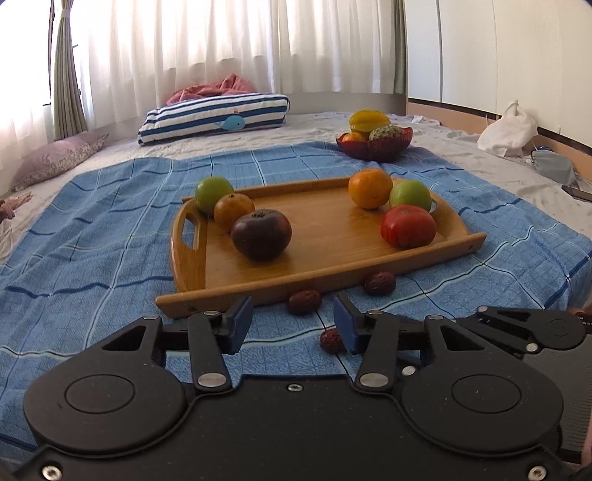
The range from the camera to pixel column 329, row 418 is 0.048 metres.
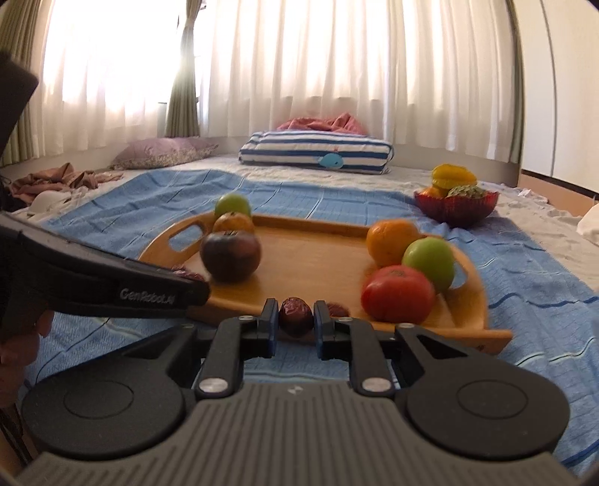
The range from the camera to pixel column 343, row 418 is 0.046 metres.
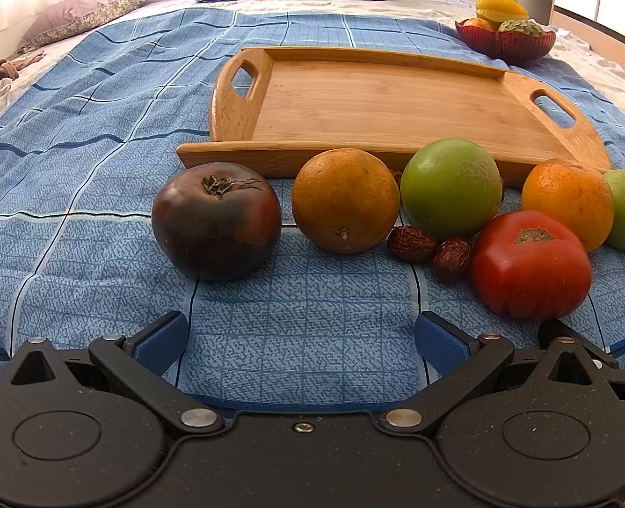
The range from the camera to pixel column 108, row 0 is 0.968 metres.
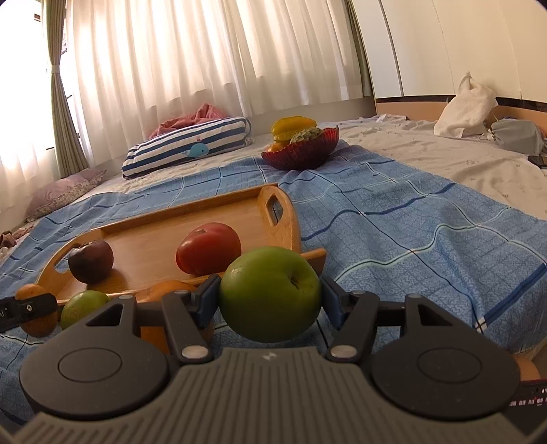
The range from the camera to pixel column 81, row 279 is 0.240 metres.
